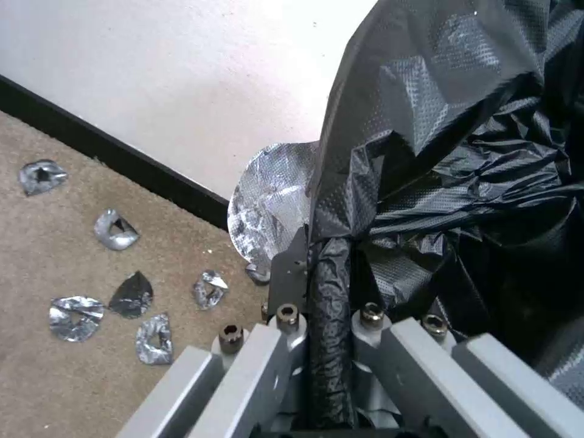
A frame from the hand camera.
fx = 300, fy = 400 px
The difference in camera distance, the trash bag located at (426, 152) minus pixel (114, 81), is -34.6 cm.
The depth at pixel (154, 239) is 51.1 cm.
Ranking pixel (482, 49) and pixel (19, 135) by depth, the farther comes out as pixel (19, 135).
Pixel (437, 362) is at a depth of 7.7 cm.
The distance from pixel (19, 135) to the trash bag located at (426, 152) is 65.4 cm.
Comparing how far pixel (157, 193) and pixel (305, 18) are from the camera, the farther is pixel (157, 193).
